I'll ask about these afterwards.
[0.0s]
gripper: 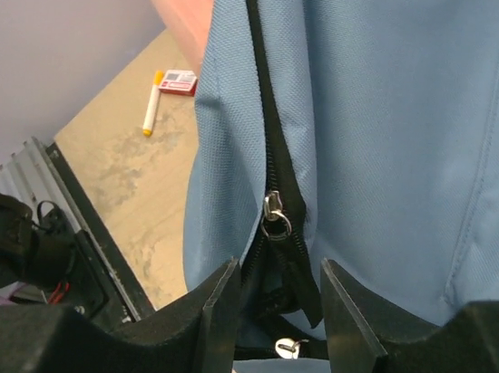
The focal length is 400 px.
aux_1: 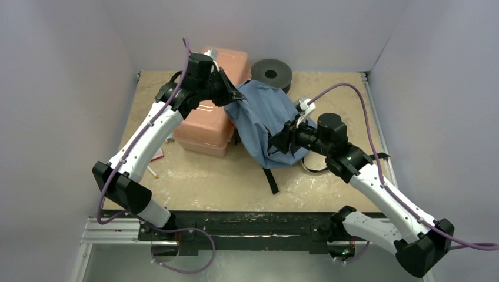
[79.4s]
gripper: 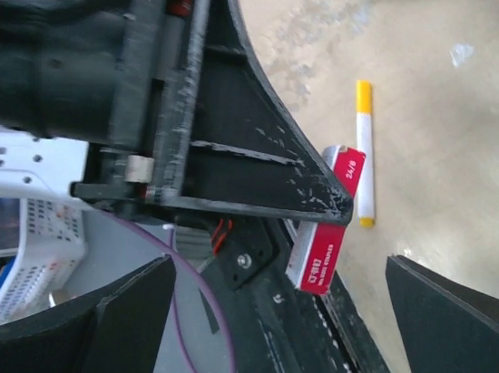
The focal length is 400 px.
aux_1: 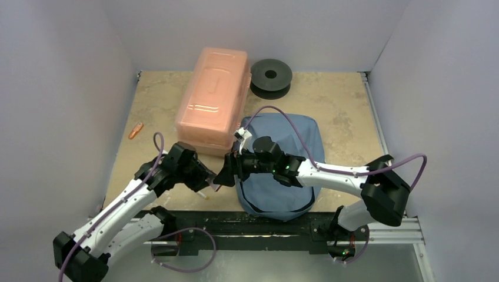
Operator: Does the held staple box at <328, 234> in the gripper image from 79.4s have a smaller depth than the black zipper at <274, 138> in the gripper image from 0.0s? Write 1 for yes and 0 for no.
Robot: 0
